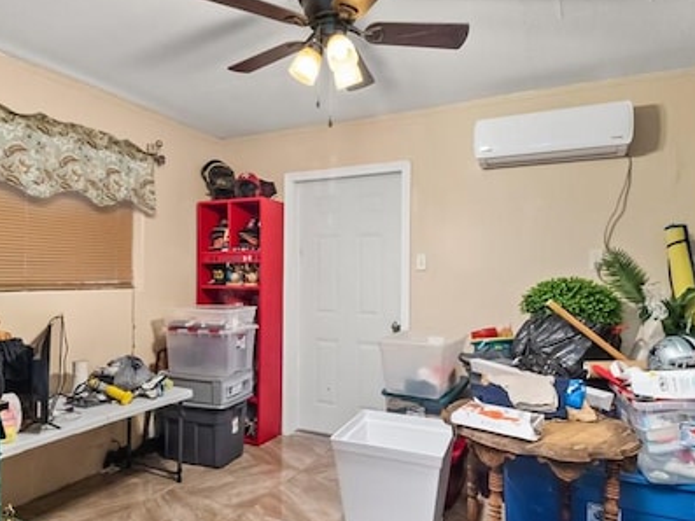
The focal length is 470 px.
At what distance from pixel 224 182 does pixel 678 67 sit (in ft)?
9.86

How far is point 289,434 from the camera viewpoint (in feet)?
12.2

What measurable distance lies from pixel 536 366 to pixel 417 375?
2.11ft

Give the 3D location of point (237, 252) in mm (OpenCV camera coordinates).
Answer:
(-866, -59, 3597)

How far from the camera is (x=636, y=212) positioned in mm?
2817

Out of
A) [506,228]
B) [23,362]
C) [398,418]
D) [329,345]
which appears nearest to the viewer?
[23,362]

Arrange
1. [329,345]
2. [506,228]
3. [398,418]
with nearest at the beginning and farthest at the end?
1. [398,418]
2. [506,228]
3. [329,345]

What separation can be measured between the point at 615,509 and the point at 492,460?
1.35 ft

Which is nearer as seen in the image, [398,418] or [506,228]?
[398,418]

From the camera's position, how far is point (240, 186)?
365 centimetres

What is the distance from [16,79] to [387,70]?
204 centimetres

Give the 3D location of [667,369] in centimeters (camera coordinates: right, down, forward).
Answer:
(135, 46, 204)

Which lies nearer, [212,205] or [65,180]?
[65,180]

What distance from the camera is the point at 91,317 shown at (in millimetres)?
2889

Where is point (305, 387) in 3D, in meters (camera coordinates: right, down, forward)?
(-0.35, 1.04, 3.79)

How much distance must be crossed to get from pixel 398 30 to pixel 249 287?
231 cm

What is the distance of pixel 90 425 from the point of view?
2.27 meters

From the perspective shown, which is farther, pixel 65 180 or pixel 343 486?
pixel 65 180

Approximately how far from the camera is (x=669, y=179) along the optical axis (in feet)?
9.04

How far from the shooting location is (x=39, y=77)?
258 cm

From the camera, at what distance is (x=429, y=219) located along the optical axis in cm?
331

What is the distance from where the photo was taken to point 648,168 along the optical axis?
2.80 meters

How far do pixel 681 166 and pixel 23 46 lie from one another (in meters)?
3.62
